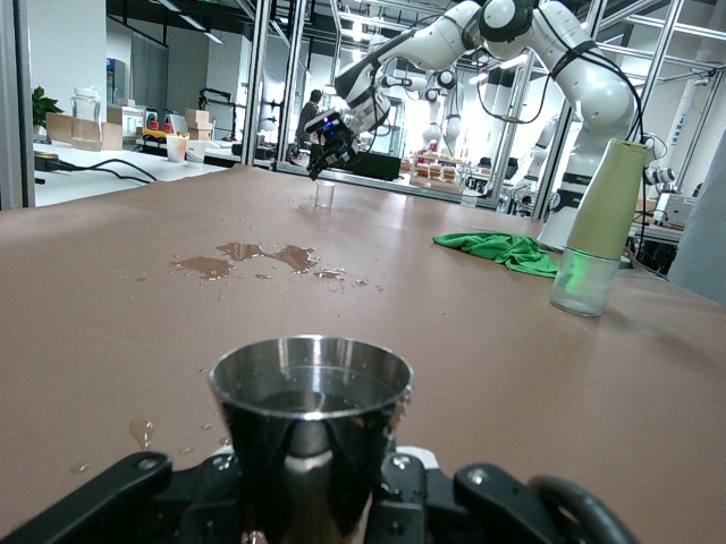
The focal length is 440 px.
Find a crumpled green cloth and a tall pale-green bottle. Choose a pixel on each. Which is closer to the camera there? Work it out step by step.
Crumpled green cloth: pixel (498, 251), depth ≈ 85.6 cm
Tall pale-green bottle: pixel (599, 221), depth ≈ 57.3 cm
Comparison: 57.3 < 85.6
Closer: tall pale-green bottle
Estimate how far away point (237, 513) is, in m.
0.088
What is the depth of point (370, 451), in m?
0.100
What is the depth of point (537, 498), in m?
0.106
